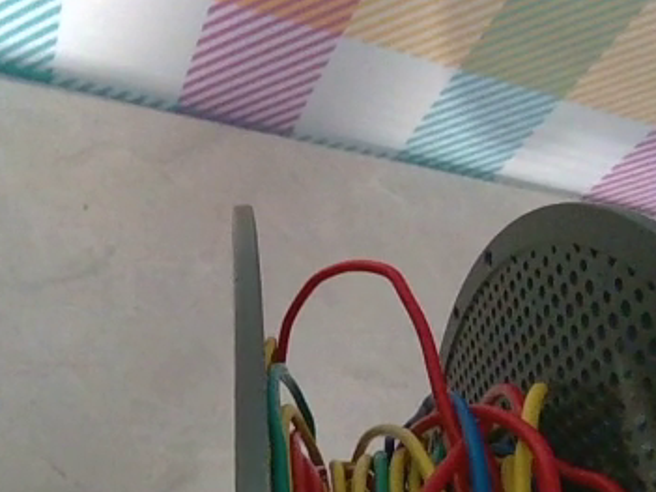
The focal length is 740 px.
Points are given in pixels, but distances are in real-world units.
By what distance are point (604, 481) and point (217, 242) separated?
0.352m

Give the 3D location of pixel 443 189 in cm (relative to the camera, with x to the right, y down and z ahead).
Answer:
(8.6, -4.1, 57.5)

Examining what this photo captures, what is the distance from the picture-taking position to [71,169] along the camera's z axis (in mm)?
444

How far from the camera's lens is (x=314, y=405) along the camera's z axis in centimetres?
42.0

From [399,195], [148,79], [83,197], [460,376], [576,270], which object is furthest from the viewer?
[399,195]

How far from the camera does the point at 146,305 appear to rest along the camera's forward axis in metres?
0.412

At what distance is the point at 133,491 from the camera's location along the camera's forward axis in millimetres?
348

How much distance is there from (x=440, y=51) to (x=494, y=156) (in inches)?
4.68

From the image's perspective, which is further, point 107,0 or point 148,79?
point 148,79

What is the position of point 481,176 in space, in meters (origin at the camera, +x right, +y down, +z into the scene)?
(0.122, -0.054, 0.618)

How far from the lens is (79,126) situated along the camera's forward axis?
1.529ft

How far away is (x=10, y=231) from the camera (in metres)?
0.403

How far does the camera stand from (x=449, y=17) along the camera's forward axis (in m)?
0.495

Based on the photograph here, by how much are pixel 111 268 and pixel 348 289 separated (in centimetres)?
15.4

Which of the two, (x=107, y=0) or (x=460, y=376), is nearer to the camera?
(x=460, y=376)

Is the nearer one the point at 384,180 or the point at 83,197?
the point at 83,197

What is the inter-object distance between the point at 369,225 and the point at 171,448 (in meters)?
0.222

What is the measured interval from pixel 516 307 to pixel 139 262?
29.9cm

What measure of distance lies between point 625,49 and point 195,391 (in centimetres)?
37.0

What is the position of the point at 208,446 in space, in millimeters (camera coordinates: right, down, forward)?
(-64, 106, 379)

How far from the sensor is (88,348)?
38.2 centimetres

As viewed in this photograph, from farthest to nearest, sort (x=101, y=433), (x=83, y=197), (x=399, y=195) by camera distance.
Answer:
(x=399, y=195), (x=83, y=197), (x=101, y=433)

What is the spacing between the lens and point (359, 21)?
0.489 meters
